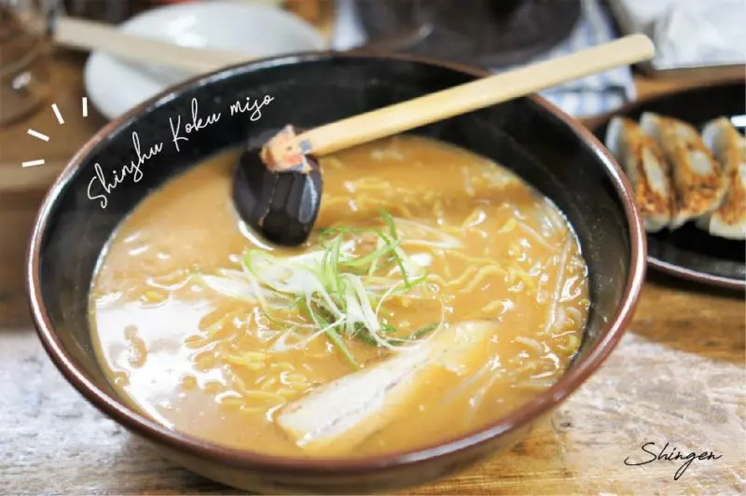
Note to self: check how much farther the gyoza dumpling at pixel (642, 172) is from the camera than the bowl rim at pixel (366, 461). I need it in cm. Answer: 17.7 cm
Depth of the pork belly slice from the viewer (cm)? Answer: 43.5 cm
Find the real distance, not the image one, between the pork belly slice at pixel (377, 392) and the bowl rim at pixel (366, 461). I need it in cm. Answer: 5.7 cm
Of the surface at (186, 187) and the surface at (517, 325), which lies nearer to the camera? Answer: the surface at (517, 325)
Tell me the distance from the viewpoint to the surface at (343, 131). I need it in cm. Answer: 50.8 cm
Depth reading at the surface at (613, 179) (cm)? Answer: 47.3 cm
